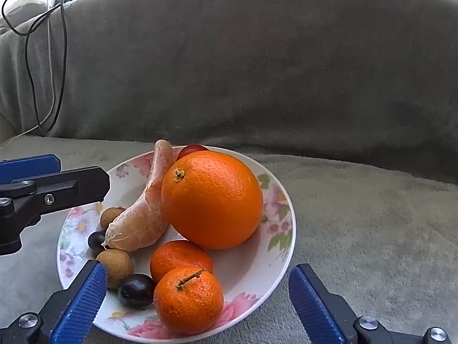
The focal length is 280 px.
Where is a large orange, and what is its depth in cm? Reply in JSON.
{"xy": [212, 198], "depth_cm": 15.6}
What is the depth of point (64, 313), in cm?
7.3
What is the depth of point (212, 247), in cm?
17.5
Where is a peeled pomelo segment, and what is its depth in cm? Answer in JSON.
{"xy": [138, 227], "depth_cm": 19.6}
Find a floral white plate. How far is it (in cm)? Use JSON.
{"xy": [249, 270], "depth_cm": 17.1}
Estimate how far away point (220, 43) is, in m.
0.236
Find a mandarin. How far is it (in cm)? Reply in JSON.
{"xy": [175, 254], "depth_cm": 16.9}
